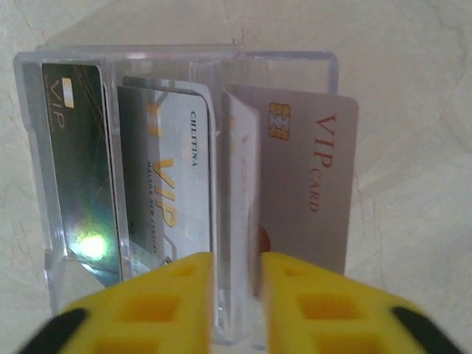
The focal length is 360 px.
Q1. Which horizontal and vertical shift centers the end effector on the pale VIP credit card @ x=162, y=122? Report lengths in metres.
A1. Translate 0.024 m left and 0.025 m up.

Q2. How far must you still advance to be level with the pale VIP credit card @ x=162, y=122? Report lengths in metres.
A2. Roughly 0.038 m ahead of the tips.

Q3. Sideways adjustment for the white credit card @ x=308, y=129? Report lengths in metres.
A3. Something like 0.019 m right.

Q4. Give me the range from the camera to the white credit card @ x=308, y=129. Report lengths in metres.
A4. Close to 0.096 m.

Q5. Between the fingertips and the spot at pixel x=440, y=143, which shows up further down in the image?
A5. In the image, the fingertips appear further down.

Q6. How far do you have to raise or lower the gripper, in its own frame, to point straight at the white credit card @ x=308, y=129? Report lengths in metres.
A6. A correction of 0.032 m up.

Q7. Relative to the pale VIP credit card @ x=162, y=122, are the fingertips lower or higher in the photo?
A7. The fingertips are lower in the photo.

